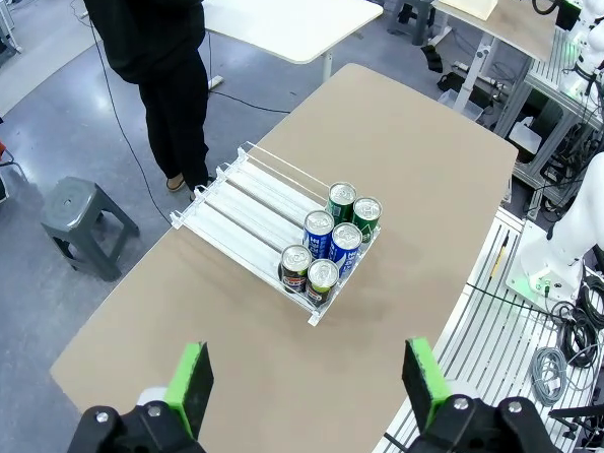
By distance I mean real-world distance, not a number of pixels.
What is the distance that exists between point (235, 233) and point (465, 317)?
23.16 inches

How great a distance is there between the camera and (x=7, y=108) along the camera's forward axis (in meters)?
2.27

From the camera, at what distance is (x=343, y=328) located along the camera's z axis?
2.210 ft

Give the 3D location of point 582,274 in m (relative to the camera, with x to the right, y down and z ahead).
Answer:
(0.805, 0.135, 0.827)

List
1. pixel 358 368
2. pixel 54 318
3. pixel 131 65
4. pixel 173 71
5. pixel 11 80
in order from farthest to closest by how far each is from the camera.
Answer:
pixel 11 80
pixel 54 318
pixel 173 71
pixel 131 65
pixel 358 368

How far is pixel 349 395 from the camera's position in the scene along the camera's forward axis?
61.0 cm

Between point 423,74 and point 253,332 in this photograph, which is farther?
point 423,74

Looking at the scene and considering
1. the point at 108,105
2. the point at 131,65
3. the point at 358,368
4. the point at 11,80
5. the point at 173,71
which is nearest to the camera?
the point at 358,368

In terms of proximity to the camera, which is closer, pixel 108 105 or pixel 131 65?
pixel 131 65

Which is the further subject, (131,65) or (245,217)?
(131,65)

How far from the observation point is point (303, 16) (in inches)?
48.88

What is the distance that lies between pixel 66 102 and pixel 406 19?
2871 millimetres

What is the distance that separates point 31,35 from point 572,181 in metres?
5.08

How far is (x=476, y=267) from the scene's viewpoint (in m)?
0.89

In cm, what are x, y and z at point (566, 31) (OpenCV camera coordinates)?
(178.7, -133.5, 175.3)

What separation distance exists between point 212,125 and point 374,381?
75.39 inches

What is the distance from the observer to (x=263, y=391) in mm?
609

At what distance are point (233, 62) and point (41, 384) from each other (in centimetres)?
237.9

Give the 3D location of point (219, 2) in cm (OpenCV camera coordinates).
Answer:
(-34.7, -93.6, 130.5)

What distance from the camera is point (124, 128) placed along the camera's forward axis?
2141 millimetres

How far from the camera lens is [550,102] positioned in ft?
5.98

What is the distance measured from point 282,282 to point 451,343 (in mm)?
445

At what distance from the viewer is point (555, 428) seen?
66.7cm
